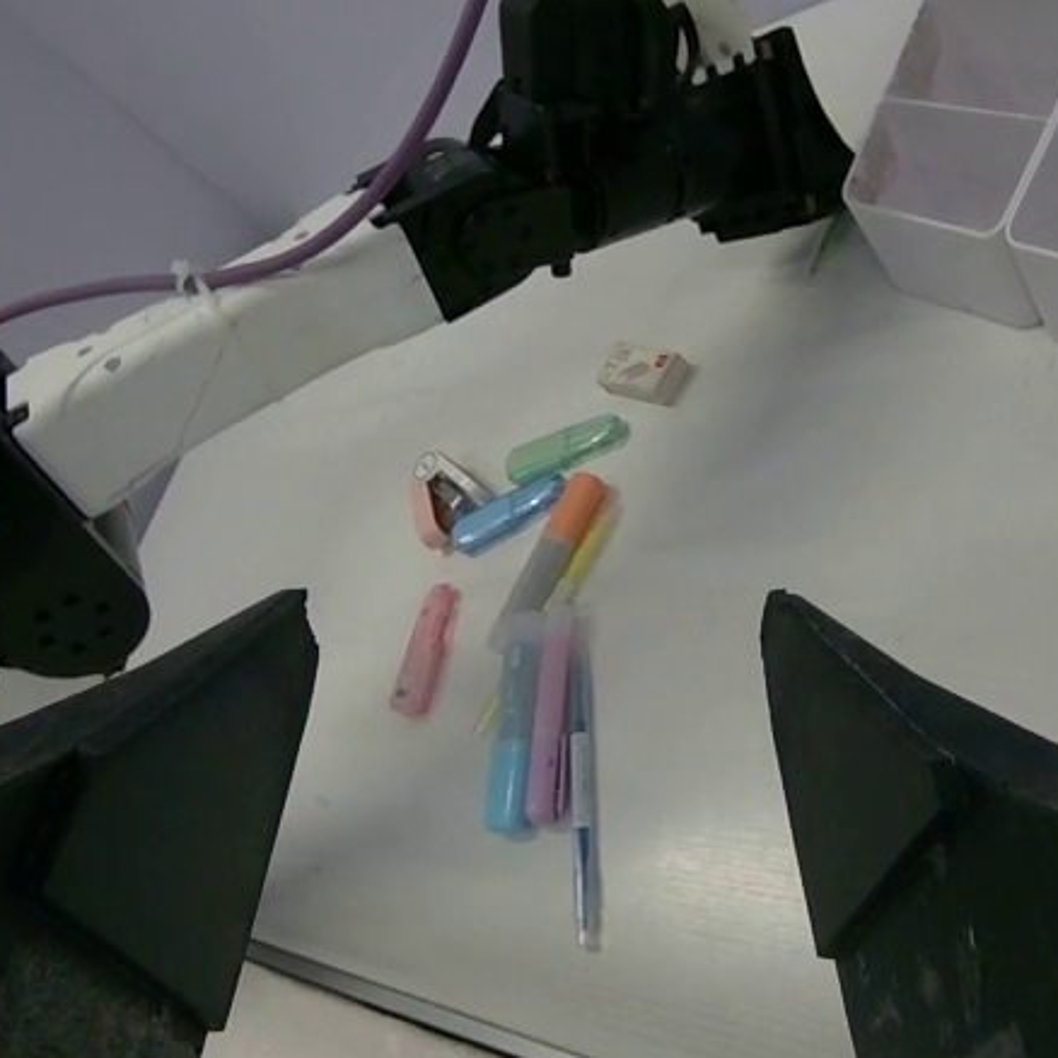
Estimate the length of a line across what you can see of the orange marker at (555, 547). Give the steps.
Physical size: about 11.3 cm
Edges: (500, 648), (595, 477)
Apparent size = sqrt((595 - 500)^2 + (648 - 477)^2) = 196 px
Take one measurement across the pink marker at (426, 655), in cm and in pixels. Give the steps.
Physical size: about 8.4 cm
Edges: (407, 714), (449, 586)
Apparent size = sqrt((449 - 407)^2 + (714 - 586)^2) = 135 px
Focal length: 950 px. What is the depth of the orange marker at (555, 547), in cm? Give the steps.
Depth = focal length * physical size / apparent size = 950 * 11.3 / 196 = 54.8 cm
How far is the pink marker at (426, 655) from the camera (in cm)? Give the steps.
Depth = focal length * physical size / apparent size = 950 * 8.4 / 135 = 59.1 cm
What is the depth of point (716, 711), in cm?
45.3
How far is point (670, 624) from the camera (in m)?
0.49
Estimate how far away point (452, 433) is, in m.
0.69
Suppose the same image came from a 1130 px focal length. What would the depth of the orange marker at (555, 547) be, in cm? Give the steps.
Depth = focal length * physical size / apparent size = 1130 * 11.3 / 196 = 65.1 cm
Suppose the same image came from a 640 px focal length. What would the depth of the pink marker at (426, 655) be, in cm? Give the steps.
Depth = focal length * physical size / apparent size = 640 * 8.4 / 135 = 39.8 cm
